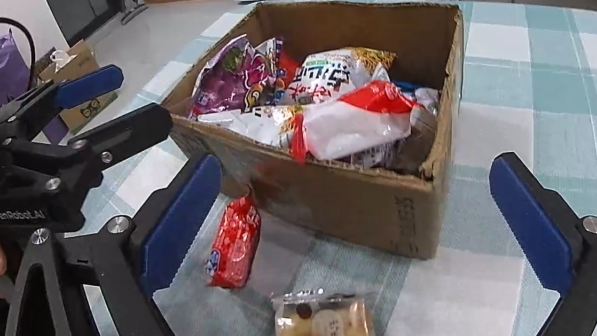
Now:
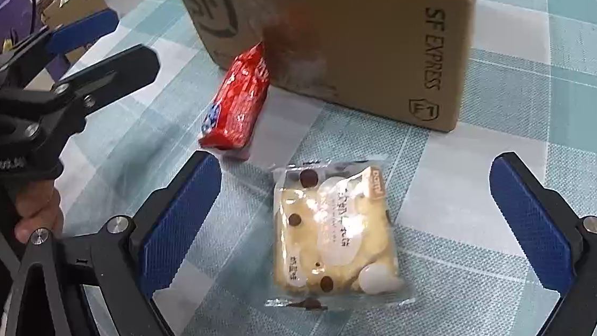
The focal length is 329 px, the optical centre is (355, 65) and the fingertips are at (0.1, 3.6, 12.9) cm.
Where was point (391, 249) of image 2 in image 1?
out of view
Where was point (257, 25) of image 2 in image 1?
[243, 175]
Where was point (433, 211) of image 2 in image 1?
[415, 331]
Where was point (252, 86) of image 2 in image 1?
[245, 232]
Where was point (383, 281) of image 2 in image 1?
out of view
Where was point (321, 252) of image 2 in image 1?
out of view
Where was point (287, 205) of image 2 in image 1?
[287, 332]
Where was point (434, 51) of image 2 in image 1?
[406, 219]
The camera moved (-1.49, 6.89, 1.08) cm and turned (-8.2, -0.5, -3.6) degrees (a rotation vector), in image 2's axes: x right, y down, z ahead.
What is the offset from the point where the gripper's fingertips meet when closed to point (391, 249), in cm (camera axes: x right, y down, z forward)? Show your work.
Match in image 1: out of view, so can't triangulate
Depth ~ 14.9 cm
Right of the camera ~ 1.8 cm
Down from the camera ~ 9.4 cm
Offset = (right, down, depth) - fingertips = (1.8, 9.4, 14.9) - (0.1, 3.6, 12.9) = (1.7, 5.8, 2.0) cm
Between the fingers? no
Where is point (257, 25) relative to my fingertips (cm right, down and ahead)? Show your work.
Match in image 1: (243, 175)
Lens distortion: too large to triangulate
Depth ~ 21.5 cm
Right of the camera ~ -6.7 cm
Down from the camera ~ -2.7 cm
Offset = (right, down, depth) - fingertips = (-6.7, -2.7, 21.5) - (0.1, 3.6, 12.9) = (-6.8, -6.3, 8.6) cm
Between the fingers? no
